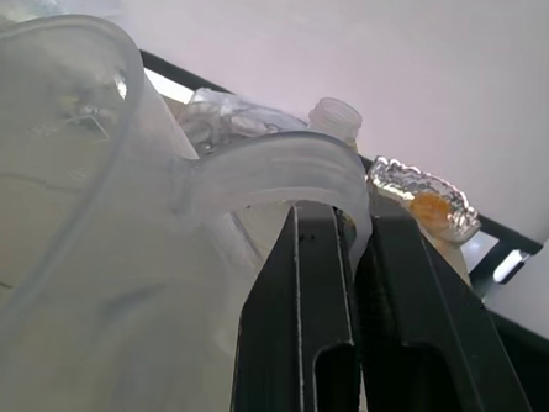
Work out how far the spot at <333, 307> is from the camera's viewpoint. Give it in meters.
approximately 0.063 meters

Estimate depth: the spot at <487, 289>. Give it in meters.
approximately 1.021 meters

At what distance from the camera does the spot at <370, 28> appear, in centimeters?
approximately 77.6 centimeters

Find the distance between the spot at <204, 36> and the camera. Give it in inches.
approximately 32.3 inches

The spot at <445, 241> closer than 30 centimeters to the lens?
nope

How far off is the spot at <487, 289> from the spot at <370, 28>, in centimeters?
approximately 59.6 centimeters

